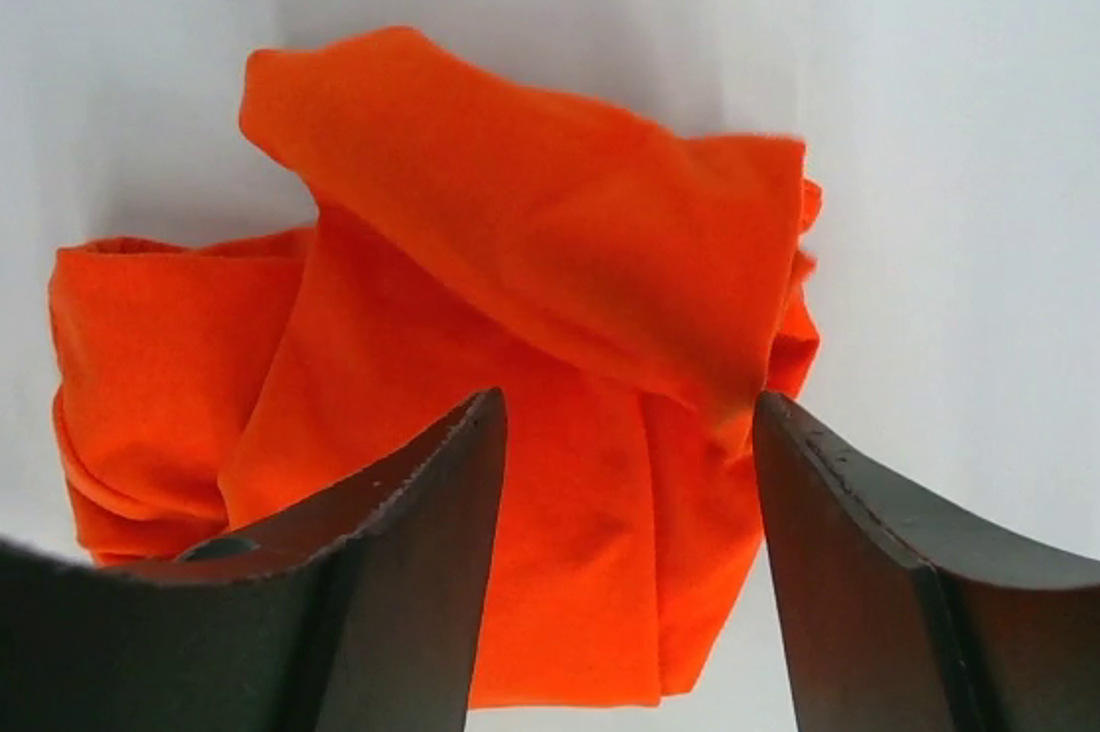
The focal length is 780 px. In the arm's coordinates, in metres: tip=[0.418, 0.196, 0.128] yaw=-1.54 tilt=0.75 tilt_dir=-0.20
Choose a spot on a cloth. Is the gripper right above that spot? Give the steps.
Cloth: pixel (627, 433)
Where the gripper would land: (598, 366)
Error right in the picture ≈ 0.010 m
Error up in the picture ≈ -0.021 m
Picture right, in the arm's axes = (cos(yaw), sin(yaw)) = (cos(-1.54), sin(-1.54)) = (0.031, -1.000)
Picture up, in the arm's axes = (-sin(yaw), cos(yaw)) = (1.000, 0.031)
Move = error right × picture right + error up × picture up = 0.010 × (0.031, -1.000) + (-0.021) × (1.000, 0.031) = (-0.021, -0.011) m
Target = tip + move = (0.418, 0.196) + (-0.021, -0.011) = (0.397, 0.185) m
Distance to move = √((-0.021)² + (-0.011)²) = 0.024 m
Lined up (within 0.02 m)? 0.024 ≥ 0.02, so no
